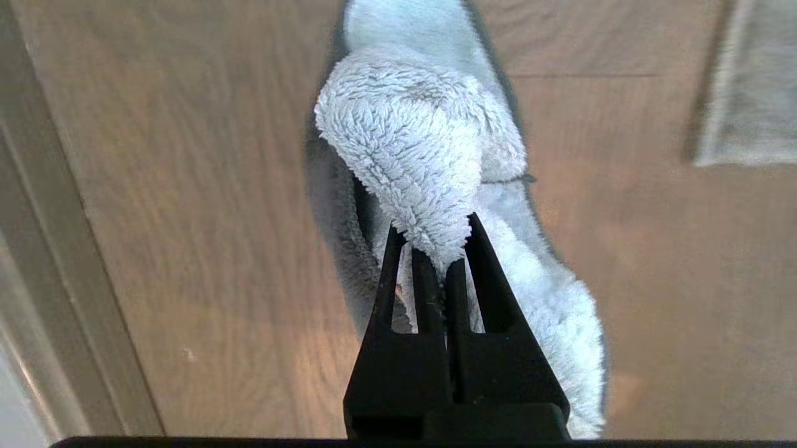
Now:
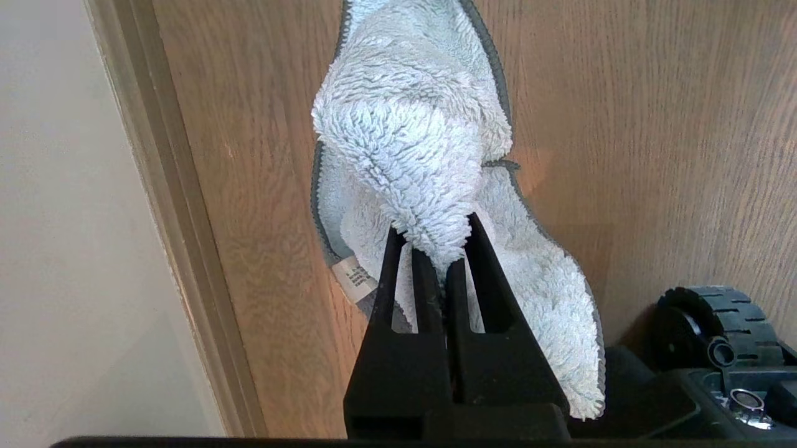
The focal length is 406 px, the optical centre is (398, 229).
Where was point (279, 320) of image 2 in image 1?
out of view
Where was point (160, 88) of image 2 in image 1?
[82, 273]
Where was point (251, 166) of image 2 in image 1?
[218, 356]
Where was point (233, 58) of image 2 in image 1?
[195, 232]
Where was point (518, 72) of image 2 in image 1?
[611, 285]
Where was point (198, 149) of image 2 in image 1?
[143, 331]
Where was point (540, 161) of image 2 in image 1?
[619, 386]
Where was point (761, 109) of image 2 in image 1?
out of view
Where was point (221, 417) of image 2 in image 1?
out of view
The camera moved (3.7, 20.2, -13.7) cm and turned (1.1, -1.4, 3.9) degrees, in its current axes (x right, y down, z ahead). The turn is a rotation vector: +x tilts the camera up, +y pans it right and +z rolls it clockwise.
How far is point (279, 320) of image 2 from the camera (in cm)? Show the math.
In image 1: out of view, so can't triangulate
Estimated depth ≈ 58.7 cm
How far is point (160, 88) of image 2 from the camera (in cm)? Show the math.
In image 1: (82, 273)
Lens distortion: small
Corrected for the turn = (82, 273) rotated by (-1.1, 1.4, -3.9) degrees = (101, 301)
Disparity in y = 301 - 88 = 213 px
Pixels from centre = 301 - 229 = 72 px
Depth = (focal length · move down - pixels from centre · move ahead) / disparity = (406 · 20.2 - 72 · (-13.7)) / 213 = (8201.2 - (-986.4)) / 213 = 9187.6 / 213 = 43.1 cm
